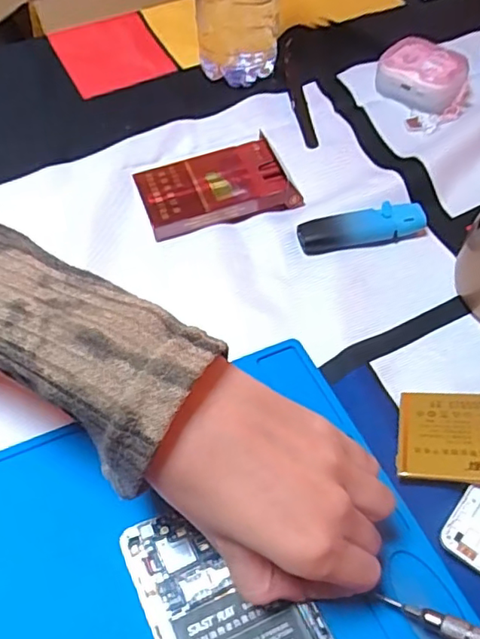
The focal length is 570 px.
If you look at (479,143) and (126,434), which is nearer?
(126,434)

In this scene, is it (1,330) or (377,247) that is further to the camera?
(377,247)

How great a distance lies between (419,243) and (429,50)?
0.18 metres

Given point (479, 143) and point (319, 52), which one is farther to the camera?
point (319, 52)

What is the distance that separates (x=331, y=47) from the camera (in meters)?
0.54

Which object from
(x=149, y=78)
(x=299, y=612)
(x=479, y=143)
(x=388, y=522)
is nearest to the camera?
(x=299, y=612)

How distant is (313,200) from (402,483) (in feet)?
0.69

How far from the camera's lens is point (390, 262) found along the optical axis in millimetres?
384

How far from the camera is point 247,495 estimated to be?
196mm

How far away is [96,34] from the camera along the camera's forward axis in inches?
21.78

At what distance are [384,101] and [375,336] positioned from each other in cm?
23.9

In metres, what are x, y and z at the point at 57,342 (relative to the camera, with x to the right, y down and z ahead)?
(-0.064, 0.009, 0.200)

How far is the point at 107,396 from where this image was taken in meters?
0.19

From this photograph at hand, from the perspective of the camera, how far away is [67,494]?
0.917 feet

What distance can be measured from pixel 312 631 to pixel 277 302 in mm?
195

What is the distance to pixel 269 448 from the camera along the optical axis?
206 millimetres

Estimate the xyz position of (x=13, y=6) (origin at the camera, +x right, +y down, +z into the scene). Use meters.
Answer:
(-0.355, -0.482, 0.974)

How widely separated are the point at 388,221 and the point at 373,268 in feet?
0.11

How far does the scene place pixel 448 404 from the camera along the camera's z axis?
1.003ft

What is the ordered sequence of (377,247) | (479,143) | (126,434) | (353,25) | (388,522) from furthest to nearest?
(353,25) → (479,143) → (377,247) → (388,522) → (126,434)

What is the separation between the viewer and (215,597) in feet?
0.81

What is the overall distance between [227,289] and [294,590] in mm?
195

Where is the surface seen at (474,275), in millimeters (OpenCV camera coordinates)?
(143, -25, 360)
